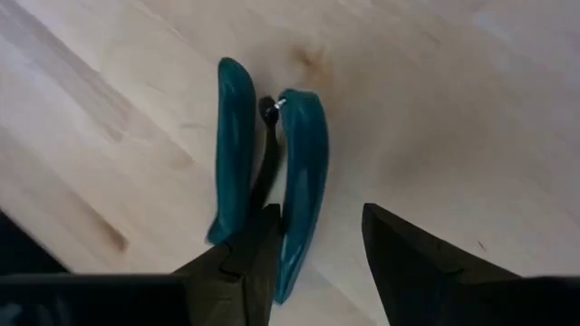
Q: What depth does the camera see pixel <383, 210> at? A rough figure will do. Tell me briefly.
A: From the viewpoint of this photo, pixel <383, 210> is 9 centimetres away.
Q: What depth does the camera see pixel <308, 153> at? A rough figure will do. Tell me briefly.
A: From the viewpoint of this photo, pixel <308, 153> is 10 centimetres away.
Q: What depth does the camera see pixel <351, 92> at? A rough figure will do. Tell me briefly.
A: From the viewpoint of this photo, pixel <351, 92> is 11 centimetres away.
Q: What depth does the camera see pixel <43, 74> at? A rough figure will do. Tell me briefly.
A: From the viewpoint of this photo, pixel <43, 74> is 17 centimetres away.
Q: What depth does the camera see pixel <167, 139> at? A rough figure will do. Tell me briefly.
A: From the viewpoint of this photo, pixel <167, 139> is 15 centimetres away.
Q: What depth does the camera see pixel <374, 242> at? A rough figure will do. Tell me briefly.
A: From the viewpoint of this photo, pixel <374, 242> is 9 centimetres away.
